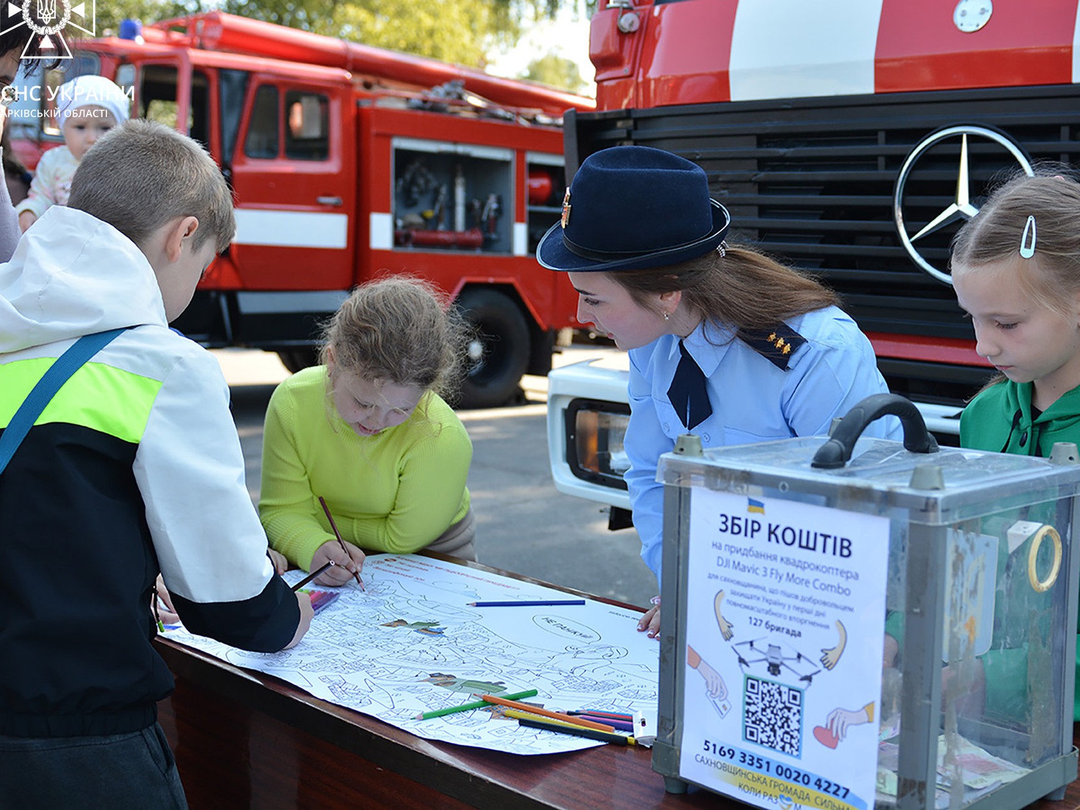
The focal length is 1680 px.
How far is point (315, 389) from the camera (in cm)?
280.5
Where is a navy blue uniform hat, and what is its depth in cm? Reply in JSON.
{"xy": [633, 213], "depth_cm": 228.8}
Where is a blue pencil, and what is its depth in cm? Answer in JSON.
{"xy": [527, 603], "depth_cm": 250.2}
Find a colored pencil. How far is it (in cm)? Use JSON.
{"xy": [545, 713], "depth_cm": 203.7}
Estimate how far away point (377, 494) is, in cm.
280.2
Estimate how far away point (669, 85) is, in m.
3.567
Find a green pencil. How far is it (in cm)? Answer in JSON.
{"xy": [473, 705], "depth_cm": 208.5}
